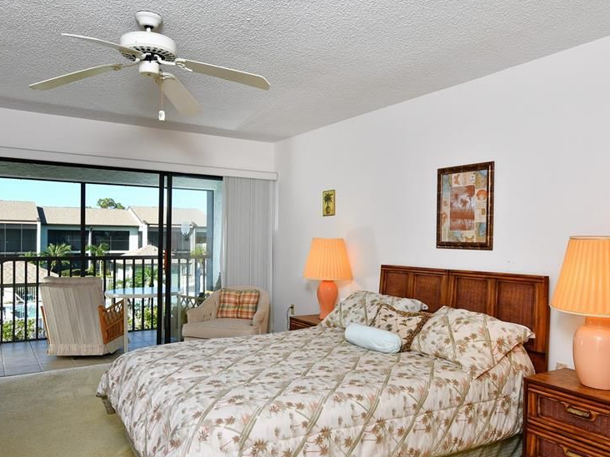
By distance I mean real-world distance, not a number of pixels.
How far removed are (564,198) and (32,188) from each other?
5.48 meters

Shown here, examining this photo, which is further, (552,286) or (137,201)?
(137,201)

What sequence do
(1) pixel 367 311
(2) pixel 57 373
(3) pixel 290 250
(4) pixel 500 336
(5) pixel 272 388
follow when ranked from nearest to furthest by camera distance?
1. (5) pixel 272 388
2. (4) pixel 500 336
3. (1) pixel 367 311
4. (2) pixel 57 373
5. (3) pixel 290 250

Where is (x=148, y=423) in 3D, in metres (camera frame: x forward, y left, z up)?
(2.40, 0.76, -0.95)

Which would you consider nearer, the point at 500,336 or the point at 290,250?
the point at 500,336

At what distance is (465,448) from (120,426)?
225 cm

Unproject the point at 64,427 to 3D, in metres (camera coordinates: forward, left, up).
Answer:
(3.36, 1.63, -1.35)

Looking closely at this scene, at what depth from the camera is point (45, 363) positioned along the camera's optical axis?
5.18 metres

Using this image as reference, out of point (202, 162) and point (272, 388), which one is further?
point (202, 162)

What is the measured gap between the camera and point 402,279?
405 cm

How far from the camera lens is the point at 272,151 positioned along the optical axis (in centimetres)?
600

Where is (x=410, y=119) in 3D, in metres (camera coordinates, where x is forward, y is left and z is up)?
(4.11, -0.87, 0.89)

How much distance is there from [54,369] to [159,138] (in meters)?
2.55

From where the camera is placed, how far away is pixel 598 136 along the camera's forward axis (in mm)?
2849

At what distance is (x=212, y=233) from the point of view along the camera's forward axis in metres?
5.72

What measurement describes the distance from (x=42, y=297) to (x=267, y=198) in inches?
103

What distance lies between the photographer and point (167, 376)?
8.60 feet

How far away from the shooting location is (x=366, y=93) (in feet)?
13.0

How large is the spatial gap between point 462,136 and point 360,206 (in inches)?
49.5

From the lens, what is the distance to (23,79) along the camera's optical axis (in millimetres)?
3690

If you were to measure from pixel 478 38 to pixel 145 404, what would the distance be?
8.83 feet

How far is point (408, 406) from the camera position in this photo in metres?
2.40

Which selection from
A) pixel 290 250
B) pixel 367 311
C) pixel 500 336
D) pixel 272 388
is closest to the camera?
pixel 272 388
